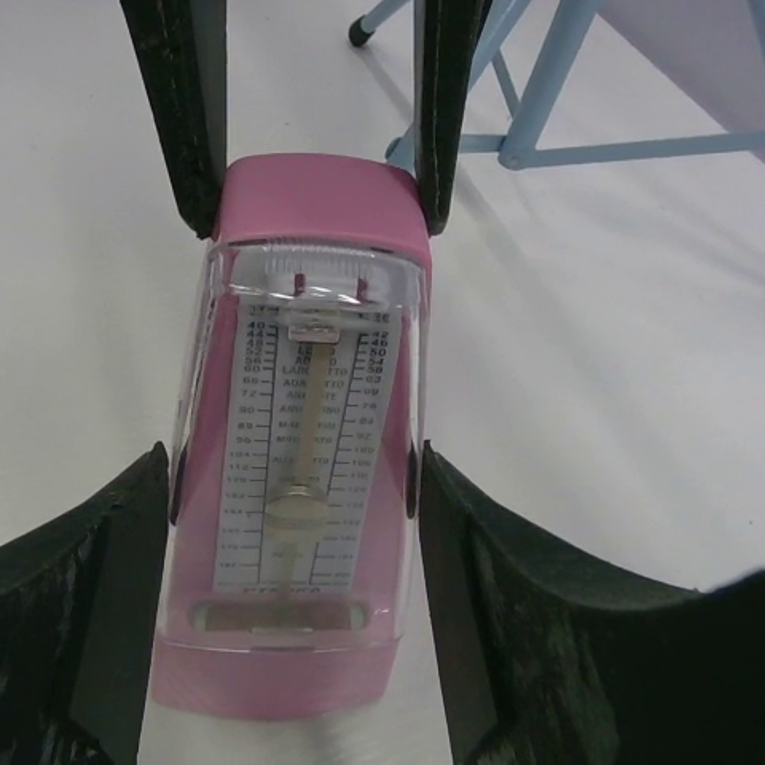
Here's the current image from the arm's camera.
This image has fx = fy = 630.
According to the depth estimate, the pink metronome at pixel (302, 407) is 13.2 centimetres from the camera.
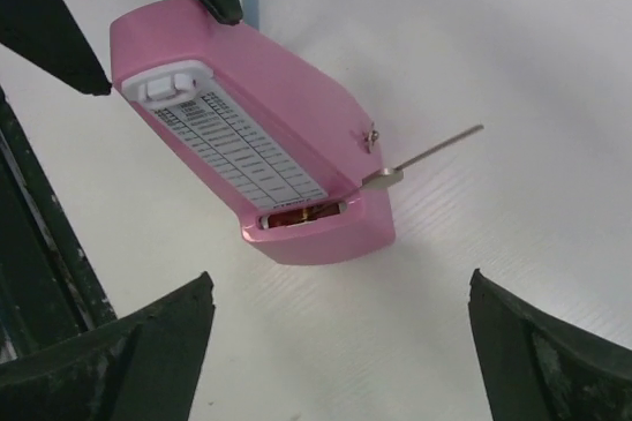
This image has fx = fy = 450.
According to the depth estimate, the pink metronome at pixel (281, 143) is 20.6 centimetres from the camera.
